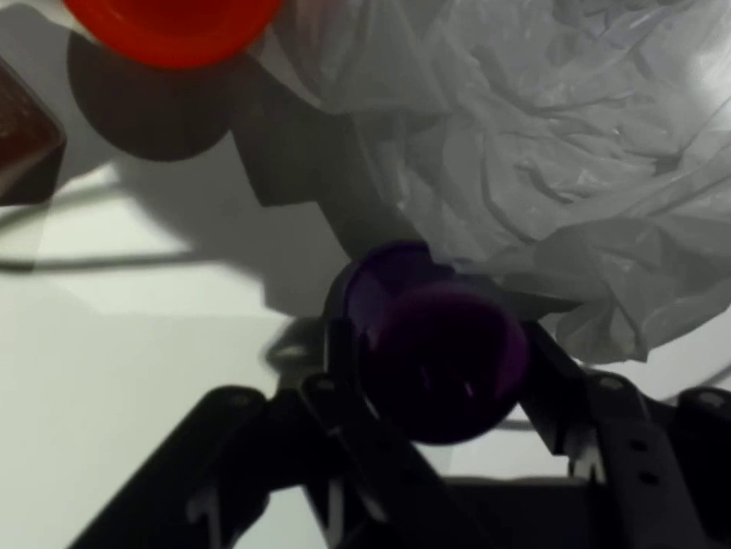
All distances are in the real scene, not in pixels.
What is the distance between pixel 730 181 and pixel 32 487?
283mm

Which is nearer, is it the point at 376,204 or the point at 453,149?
the point at 453,149

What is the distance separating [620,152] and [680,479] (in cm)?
13.7

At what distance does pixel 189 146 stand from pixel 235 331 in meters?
0.070

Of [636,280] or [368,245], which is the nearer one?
[636,280]

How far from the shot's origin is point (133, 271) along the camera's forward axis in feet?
0.629

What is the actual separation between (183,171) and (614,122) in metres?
0.147

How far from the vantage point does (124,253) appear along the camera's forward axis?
18.9 centimetres

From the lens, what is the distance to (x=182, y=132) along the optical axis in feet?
0.581

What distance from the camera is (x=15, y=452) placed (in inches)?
8.35

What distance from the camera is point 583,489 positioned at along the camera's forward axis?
9.7cm

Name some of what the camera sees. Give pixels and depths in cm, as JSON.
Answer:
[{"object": "purple tub", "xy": [445, 370], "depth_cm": 15.4}]

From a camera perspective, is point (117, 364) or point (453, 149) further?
point (117, 364)

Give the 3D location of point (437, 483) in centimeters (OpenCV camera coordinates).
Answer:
(1.1, 3.2, 8.7)

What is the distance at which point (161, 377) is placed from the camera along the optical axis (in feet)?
0.690

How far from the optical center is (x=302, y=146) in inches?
7.36

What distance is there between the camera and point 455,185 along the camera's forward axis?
18.0 centimetres

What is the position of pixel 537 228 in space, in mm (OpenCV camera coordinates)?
(55, -15, 183)
